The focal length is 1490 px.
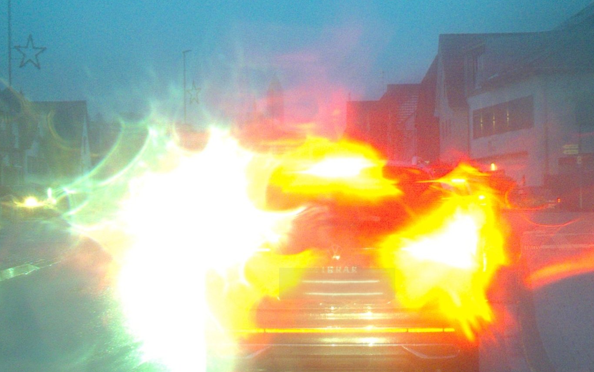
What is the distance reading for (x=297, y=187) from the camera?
9.22 m

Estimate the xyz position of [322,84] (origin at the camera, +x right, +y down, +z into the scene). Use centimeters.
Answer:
(15, -61, 906)

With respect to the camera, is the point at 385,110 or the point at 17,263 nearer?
the point at 385,110

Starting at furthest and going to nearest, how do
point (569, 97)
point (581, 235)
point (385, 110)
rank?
1. point (569, 97)
2. point (581, 235)
3. point (385, 110)

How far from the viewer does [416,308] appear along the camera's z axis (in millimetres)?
8977

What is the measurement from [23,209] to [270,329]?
4374cm

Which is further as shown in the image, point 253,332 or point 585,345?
point 585,345

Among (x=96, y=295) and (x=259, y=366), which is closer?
(x=259, y=366)

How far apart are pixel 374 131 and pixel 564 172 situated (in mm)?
70524

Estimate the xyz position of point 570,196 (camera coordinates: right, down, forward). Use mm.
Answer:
(12761, 487, 69398)

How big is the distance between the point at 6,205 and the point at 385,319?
38.4m

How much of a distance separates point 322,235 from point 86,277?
1358 centimetres

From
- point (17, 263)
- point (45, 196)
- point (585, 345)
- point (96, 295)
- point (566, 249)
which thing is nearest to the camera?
point (585, 345)

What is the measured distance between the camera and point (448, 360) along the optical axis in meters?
8.93

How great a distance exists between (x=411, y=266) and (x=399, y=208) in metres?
0.36

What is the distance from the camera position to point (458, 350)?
8995 mm

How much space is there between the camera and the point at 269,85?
9149 mm

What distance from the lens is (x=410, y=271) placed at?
29.5 feet

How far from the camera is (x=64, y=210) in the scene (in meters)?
61.7

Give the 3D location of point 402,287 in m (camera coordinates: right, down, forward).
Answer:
(0.64, 0.61, 9.05)

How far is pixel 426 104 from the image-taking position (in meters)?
9.00

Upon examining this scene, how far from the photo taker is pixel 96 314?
16904 millimetres

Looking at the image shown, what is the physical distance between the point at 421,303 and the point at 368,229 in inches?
21.7
